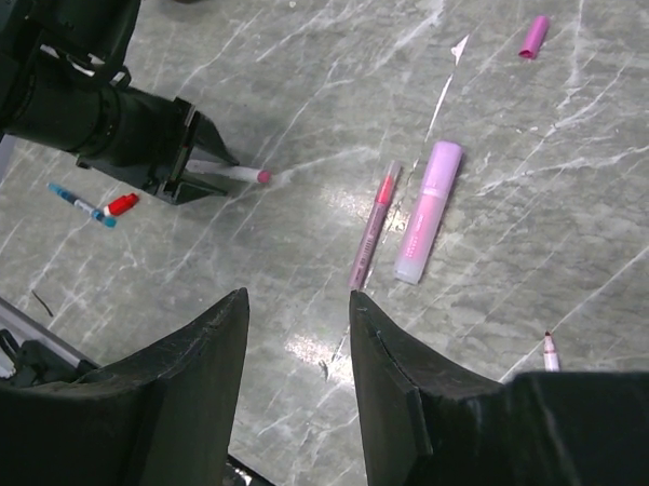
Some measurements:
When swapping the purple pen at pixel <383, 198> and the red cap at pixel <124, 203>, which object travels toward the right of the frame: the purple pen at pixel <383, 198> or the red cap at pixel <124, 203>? the red cap
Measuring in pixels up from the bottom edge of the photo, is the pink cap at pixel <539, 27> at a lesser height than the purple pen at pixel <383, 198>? no
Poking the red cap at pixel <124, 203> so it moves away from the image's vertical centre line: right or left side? right
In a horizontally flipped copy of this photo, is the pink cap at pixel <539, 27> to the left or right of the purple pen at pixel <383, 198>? left
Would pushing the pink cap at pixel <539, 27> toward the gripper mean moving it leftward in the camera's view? yes
